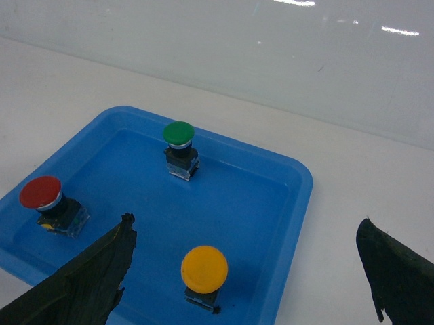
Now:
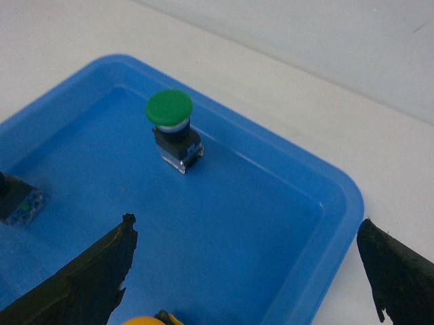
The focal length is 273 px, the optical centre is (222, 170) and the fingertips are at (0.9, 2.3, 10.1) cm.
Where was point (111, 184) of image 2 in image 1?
[136, 196]
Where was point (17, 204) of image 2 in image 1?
[73, 218]
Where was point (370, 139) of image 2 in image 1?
[309, 141]
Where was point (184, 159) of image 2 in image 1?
[189, 169]
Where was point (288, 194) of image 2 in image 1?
[263, 182]
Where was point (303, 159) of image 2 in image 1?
[268, 156]
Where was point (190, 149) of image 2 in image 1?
[192, 161]
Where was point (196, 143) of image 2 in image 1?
[196, 156]
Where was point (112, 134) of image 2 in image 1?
[126, 163]
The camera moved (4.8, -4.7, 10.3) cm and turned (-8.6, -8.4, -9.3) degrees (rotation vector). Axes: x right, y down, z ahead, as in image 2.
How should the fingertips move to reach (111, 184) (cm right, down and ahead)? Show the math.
Match in image 1: (136, 196)
Lens distortion: small
With the camera's turn undone = (136, 196) rotated by (8.6, 8.4, 9.3) degrees = (179, 144)
Disparity in x = 179 − 111 = 68 px
Pixels from centre = 179 − 222 = -43 px
Depth = (focal length × move right − pixels from centre × move ahead) ÷ disparity = (273 × 4.8 − (-43) × 10.3) ÷ 68 = (1310.4 − (-442.9)) ÷ 68 = 1753.3 ÷ 68 = 25.8 cm
Right of the camera = (x − centre x) × depth ÷ focal length = (111 − 222) × 25.8 ÷ 273 = -10.5 cm
Down from the camera = (y − centre y) × depth ÷ focal length = (184 − 170) × 25.8 ÷ 273 = 1.3 cm
From the fingertips = (right, down, depth) − fingertips = (-10.5, 1.3, 25.8) − (0.9, 2.3, 10.1) = (-11.4, -1.0, 15.7) cm
Between the fingers? no
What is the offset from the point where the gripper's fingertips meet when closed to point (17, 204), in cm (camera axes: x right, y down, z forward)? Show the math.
Match in image 1: (73, 218)
Lens distortion: small
With the camera's turn undone = (73, 218) rotated by (8.6, 8.4, 9.3) degrees = (120, 155)
Disparity in x = 120 − 17 = 103 px
Pixels from centre = 120 − 222 = -102 px
Depth = (focal length × move right − pixels from centre × move ahead) ÷ disparity = (273 × 4.8 − (-102) × 10.3) ÷ 103 = (1310.4 − (-1050.6)) ÷ 103 = 2361 ÷ 103 = 22.9 cm
Right of the camera = (x − centre x) × depth ÷ focal length = (17 − 222) × 22.9 ÷ 273 = -17.2 cm
Down from the camera = (y − centre y) × depth ÷ focal length = (204 − 170) × 22.9 ÷ 273 = 2.9 cm
From the fingertips = (right, down, depth) − fingertips = (-17.2, 2.9, 22.9) − (0.9, 2.3, 10.1) = (-18.1, 0.6, 12.8) cm
Between the fingers? no
